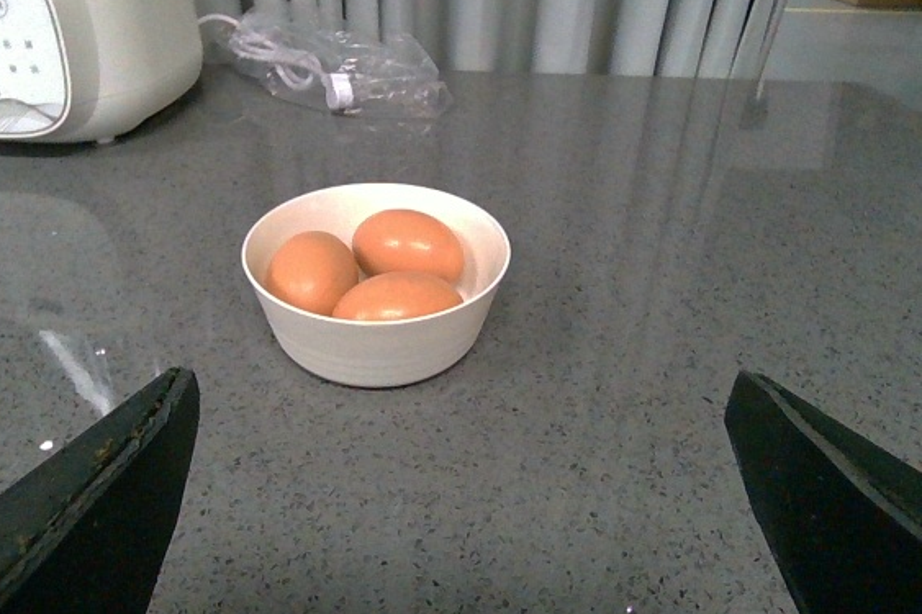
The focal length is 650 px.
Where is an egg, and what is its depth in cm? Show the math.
Location: (400, 239)
Edges: (352, 239), (462, 248)
Size in pixels = sqrt((462 - 352)^2 + (248 - 239)^2) = 110 px
Physical size: about 5.4 cm
Distance = focal length * physical size / size in pixels = 650 * 5.4 / 110 = 31.9 cm
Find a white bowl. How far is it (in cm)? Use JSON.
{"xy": [377, 354], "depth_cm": 25.6}
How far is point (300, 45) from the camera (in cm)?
61.1
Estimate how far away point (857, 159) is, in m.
0.502
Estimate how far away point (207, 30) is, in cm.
68.4
